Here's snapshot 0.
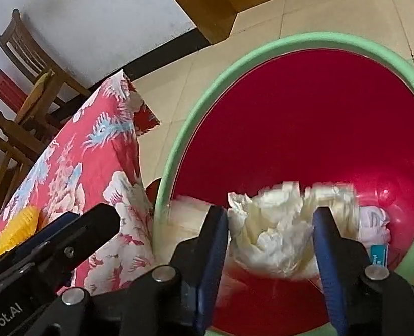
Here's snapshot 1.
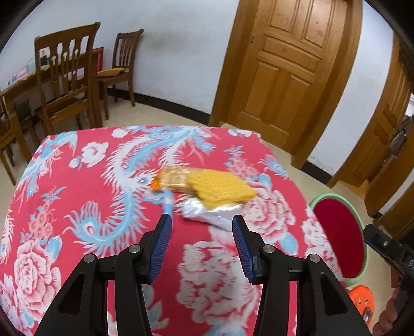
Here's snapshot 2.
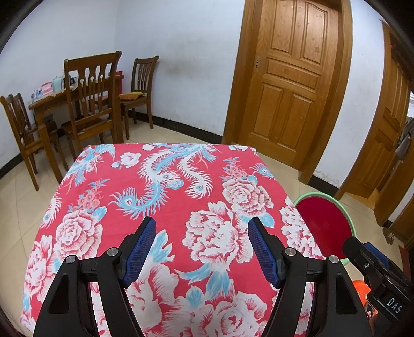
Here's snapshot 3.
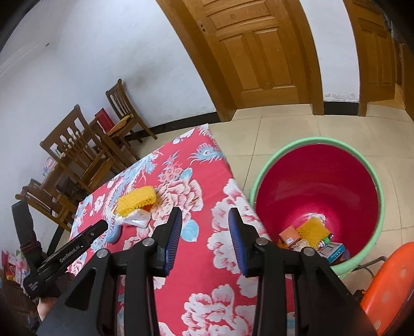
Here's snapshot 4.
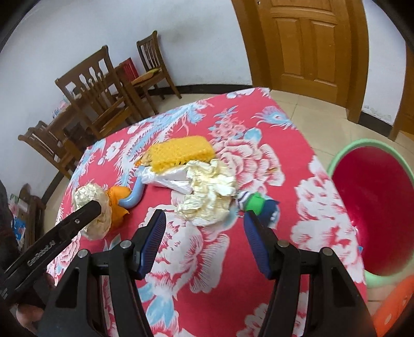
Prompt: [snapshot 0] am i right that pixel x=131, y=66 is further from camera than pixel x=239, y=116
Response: Yes

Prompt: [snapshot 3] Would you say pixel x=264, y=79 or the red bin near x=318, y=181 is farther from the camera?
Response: Pixel x=264, y=79

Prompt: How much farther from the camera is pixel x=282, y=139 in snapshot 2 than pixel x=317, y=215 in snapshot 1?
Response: 112.7 cm

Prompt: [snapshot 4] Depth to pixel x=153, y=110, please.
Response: 156.6 cm

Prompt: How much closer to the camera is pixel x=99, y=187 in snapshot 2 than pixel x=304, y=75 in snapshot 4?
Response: 70.1 cm

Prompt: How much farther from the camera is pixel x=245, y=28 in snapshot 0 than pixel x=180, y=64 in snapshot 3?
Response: 22.1 cm

